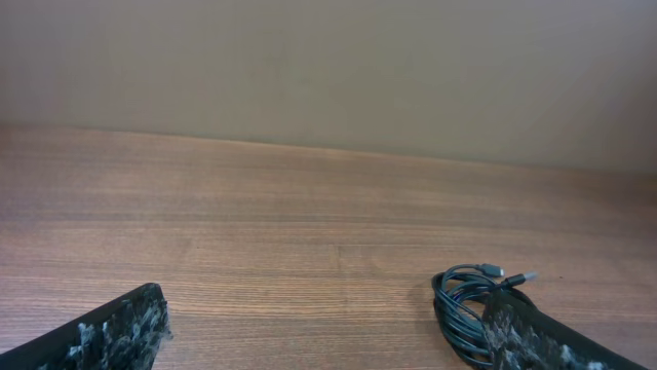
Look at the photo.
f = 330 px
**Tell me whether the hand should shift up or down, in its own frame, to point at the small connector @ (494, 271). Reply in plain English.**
It's down.

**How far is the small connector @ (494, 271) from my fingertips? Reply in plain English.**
Roughly 13.5 inches.

